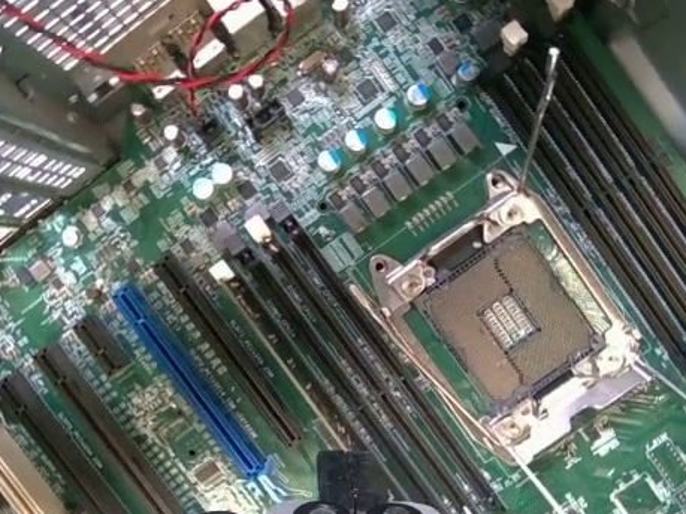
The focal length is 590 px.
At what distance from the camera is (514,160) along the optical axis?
0.236 meters

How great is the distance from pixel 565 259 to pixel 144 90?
177mm

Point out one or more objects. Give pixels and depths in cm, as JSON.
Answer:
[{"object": "motherboard", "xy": [420, 162], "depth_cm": 22.8}, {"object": "silver processor socket", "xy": [517, 319], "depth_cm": 23.5}]

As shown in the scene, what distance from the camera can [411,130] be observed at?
0.769 ft

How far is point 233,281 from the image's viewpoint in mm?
222

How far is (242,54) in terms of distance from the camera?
0.228 m

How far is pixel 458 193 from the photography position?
9.25 inches

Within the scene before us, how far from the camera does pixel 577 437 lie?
0.778 ft

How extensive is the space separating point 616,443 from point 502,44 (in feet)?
0.530

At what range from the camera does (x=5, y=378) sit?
21.8cm

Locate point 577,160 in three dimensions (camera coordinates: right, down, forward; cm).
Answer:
(8.8, -3.6, 23.2)

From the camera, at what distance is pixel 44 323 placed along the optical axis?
0.229m

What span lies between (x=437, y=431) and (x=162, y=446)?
0.111 metres

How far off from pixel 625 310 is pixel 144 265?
191 millimetres

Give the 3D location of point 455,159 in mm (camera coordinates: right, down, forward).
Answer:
(42, -36, 228)
